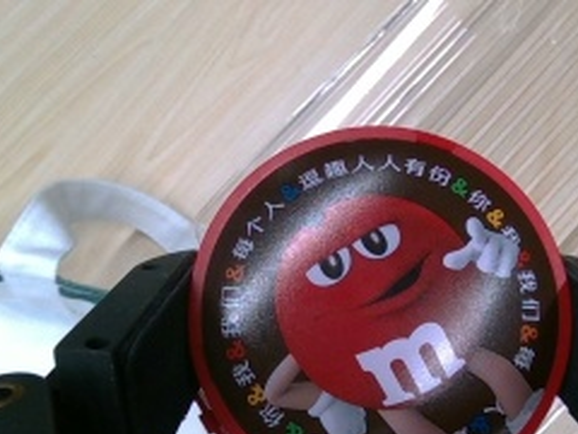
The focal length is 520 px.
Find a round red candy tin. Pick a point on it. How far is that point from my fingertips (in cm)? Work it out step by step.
Where the fingertips would meet: pixel (384, 324), depth ≈ 11.4 cm
Round red candy tin: pixel (379, 300), depth ≈ 8.8 cm
Ahead = object depth - fingertip depth = 8.8 - 11.4 = -2.6 cm
Right of the fingertips ≈ -0.3 cm
Down from the fingertips ≈ -0.6 cm
Distance = √(ahead² + right² + down²) = √((-2.6)² + (-0.3)² + (-0.6)²) = 2.7 cm
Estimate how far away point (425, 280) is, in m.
0.09
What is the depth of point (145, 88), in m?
0.31
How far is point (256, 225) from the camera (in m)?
0.09
